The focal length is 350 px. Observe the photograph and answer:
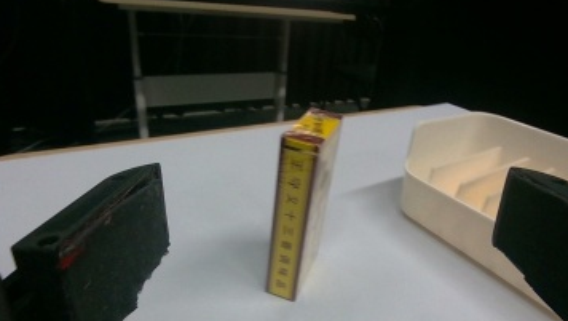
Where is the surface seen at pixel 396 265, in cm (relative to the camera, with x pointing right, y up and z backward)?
(9.4, -8.8, -28.3)

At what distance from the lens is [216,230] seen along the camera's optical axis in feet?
1.012

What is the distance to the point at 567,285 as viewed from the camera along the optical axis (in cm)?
7.0

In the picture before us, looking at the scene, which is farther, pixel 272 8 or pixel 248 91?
pixel 248 91

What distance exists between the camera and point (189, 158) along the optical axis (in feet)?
1.410

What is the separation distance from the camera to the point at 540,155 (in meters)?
0.342

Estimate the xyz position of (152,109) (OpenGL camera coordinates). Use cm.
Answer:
(-80.9, 31.4, -217.5)

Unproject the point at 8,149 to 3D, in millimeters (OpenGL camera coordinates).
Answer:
(-1318, 53, -1707)

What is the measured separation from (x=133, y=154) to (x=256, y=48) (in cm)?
185.3

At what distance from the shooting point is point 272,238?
0.750ft

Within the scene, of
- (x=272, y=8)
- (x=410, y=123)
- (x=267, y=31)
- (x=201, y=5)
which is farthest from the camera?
(x=267, y=31)

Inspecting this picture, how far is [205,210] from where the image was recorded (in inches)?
13.20

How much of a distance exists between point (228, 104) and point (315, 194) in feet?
7.313

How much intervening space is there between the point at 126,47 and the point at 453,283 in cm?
186.8

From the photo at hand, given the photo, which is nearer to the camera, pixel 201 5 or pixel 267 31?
pixel 201 5

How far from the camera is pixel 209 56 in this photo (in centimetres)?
201.2

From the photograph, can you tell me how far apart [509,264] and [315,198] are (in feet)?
0.551

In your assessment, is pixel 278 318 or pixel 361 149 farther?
pixel 361 149

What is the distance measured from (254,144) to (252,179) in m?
0.100

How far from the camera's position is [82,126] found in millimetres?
1817

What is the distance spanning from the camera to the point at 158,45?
5.995 feet

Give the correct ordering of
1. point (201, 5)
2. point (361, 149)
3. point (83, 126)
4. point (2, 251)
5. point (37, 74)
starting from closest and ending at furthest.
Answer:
point (2, 251) < point (361, 149) < point (201, 5) < point (37, 74) < point (83, 126)

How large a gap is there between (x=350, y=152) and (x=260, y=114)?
200.4 cm
